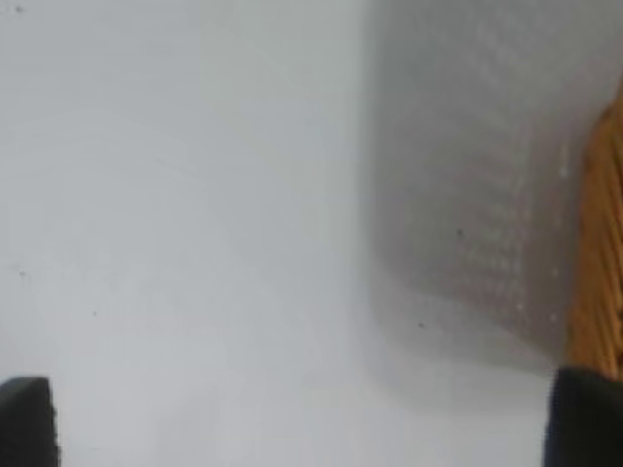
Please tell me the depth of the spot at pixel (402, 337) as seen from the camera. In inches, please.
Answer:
About 12.2 inches.
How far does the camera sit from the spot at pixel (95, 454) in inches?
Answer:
Around 11.8 inches.
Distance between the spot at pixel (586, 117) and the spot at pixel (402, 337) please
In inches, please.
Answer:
4.1 inches
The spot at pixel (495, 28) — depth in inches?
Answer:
About 11.8 inches.
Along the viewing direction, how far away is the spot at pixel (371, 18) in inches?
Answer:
Close to 11.6 inches.
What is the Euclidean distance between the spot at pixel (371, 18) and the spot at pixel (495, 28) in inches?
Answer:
1.8 inches or so.
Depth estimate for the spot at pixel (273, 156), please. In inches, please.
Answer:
Close to 11.6 inches.
